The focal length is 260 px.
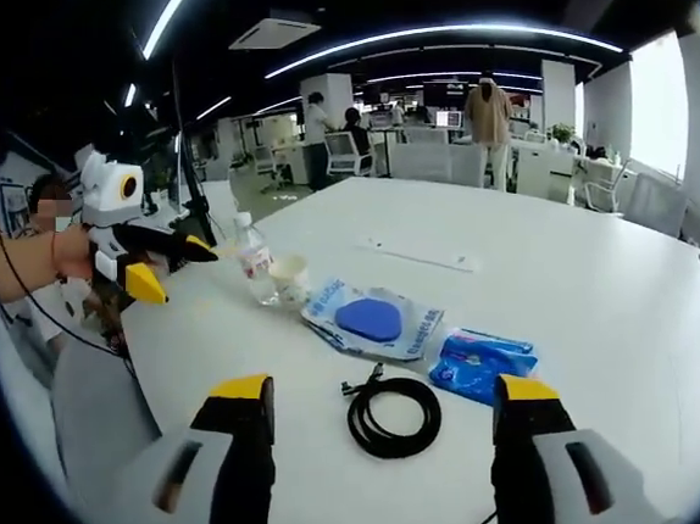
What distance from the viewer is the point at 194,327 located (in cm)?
44.2

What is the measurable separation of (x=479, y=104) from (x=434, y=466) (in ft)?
9.380

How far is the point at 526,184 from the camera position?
236.7 cm

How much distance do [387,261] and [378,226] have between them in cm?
19.3

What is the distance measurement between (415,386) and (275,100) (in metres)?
6.386

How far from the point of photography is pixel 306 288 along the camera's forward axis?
0.433m

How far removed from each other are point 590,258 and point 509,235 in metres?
0.237

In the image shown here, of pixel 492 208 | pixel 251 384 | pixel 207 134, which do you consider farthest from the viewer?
pixel 207 134

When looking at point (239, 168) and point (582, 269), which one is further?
point (239, 168)

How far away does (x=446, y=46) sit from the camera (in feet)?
11.623

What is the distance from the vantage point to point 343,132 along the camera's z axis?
2.765 m

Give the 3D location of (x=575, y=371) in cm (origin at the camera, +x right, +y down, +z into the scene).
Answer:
(30.7, 15.6, 23.0)

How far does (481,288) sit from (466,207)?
1.390ft

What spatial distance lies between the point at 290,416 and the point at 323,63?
6200 mm

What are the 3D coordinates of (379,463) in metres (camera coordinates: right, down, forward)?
(0.025, 0.215, 0.211)

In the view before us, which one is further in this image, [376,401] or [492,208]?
[492,208]

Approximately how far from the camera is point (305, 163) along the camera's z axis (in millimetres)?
3987

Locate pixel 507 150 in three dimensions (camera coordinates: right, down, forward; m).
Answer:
(1.669, -1.223, 2.205)

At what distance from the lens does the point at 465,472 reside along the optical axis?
17.9cm

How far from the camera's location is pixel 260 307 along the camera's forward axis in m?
0.474

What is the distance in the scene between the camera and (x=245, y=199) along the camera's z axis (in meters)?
4.329

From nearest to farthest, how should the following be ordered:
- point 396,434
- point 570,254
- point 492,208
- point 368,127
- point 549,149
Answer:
point 396,434 → point 570,254 → point 492,208 → point 549,149 → point 368,127

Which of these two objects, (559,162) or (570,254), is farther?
(559,162)
